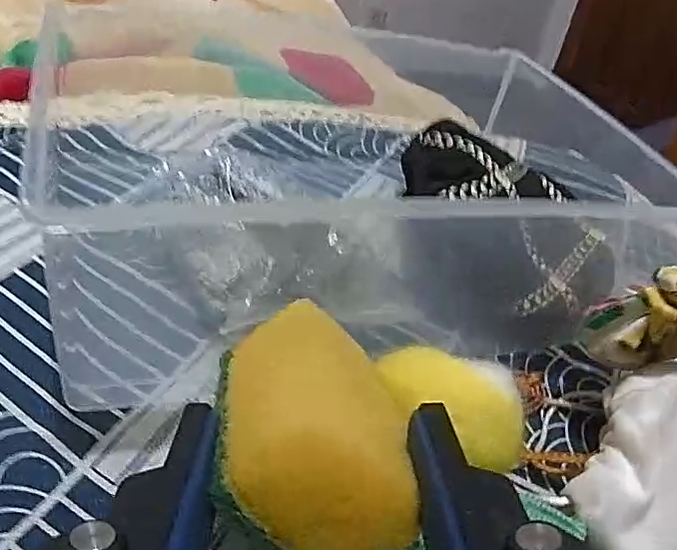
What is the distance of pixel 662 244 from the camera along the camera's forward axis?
0.22 meters

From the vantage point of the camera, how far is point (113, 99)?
306mm

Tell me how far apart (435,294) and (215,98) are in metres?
0.22

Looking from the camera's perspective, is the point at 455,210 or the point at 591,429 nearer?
the point at 455,210

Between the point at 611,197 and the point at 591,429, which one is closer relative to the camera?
the point at 591,429

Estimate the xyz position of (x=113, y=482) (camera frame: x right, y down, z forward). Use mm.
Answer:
(-62, 58, 156)

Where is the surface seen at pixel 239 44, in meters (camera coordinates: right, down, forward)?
(-0.049, -0.116, 0.292)

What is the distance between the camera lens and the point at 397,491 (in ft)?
0.35

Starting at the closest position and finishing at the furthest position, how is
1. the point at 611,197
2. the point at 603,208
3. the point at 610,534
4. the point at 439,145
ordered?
1. the point at 610,534
2. the point at 603,208
3. the point at 439,145
4. the point at 611,197

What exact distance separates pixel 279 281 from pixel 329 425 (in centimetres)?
5.9

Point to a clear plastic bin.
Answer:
(118,261)

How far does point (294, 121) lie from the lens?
0.34m

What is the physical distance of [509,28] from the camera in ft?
7.12

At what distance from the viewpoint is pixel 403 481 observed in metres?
0.11

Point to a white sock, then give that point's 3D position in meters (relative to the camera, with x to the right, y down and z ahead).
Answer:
(668, 472), at (0.098, 0.058, 0.156)

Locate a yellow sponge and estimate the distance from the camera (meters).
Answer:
(307,452), 0.103 meters

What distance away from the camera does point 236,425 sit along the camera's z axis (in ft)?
0.37

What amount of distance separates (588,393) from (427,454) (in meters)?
0.15

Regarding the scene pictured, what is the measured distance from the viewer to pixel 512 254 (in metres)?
0.19

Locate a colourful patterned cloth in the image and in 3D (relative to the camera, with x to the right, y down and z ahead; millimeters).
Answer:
[648,317], at (101, 14, 181)

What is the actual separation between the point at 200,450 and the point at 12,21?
0.62 meters
